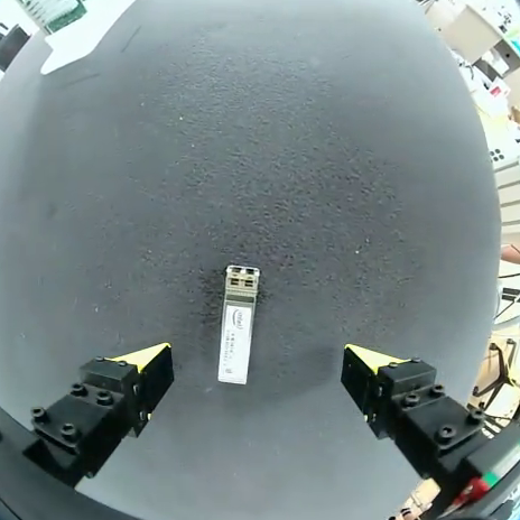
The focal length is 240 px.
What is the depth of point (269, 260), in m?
0.104
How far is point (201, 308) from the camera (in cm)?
10.3
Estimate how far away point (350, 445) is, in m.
0.102
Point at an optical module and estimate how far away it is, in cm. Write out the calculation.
Position in the image: (240, 339)
Endpoints: (222, 323), (252, 326)
Span in the image = √((252 - 222)² + (326 - 323)²) = 30 px
Real span ≈ 1.3 cm
Distance = focal length × real span / span in the image = 240 × 1.3 / 30 = 10.4 cm
